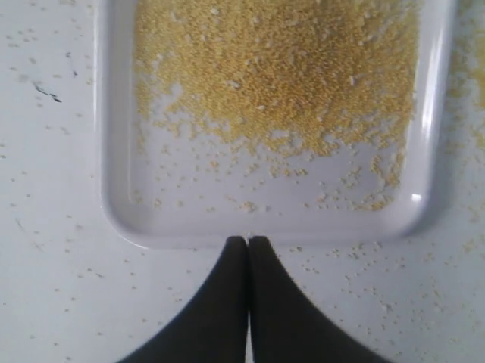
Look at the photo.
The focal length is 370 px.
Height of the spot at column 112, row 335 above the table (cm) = 0.0
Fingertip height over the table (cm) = 9.5
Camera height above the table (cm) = 20.7
